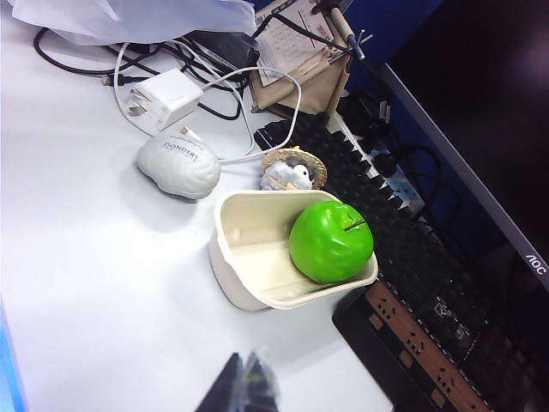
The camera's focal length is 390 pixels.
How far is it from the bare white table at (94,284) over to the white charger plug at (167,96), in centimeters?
20.6 centimeters
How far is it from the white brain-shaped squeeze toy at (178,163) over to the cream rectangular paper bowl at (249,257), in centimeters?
11.1 centimeters
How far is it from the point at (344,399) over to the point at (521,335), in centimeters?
27.6 centimeters
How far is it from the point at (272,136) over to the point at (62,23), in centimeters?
24.9 centimeters
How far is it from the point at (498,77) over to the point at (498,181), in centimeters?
11.5 centimeters
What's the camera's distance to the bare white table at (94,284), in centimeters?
27.9 centimeters
